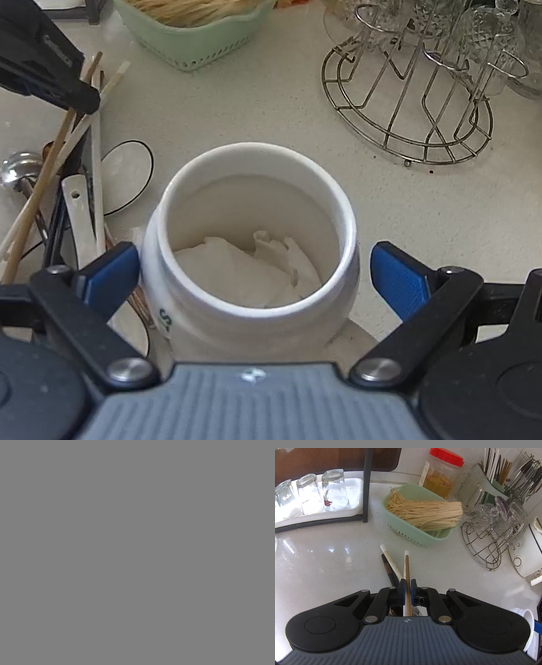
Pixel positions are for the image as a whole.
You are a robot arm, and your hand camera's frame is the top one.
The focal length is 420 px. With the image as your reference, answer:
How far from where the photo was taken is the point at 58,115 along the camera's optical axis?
0.311 m

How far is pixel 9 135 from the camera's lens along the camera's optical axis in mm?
295

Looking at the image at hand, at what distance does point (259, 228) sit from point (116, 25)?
327 mm

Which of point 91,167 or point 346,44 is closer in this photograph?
point 91,167

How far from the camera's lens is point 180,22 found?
1.054 feet

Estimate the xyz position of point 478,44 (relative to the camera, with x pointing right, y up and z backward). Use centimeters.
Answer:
(19.4, 15.2, -33.0)

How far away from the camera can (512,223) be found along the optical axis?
1.011ft

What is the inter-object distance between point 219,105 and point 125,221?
5.07 inches

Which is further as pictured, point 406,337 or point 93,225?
point 93,225

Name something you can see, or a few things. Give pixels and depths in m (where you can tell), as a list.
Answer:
- wire rack (409, 78)
- white ceramic jar (254, 193): 0.158 m
- white spoon (76, 205): 0.249 m
- metal ladle (19, 169): 0.275 m

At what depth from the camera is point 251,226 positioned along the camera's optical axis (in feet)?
0.551

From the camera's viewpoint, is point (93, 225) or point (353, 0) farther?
point (353, 0)

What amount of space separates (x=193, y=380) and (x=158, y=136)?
0.280 meters

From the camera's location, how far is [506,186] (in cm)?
32.6

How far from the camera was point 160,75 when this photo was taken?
34.6 centimetres

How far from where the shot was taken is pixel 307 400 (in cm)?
5.5

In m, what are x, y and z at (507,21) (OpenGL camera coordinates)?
(0.210, 0.163, -0.298)

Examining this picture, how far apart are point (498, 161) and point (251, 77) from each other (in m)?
0.238
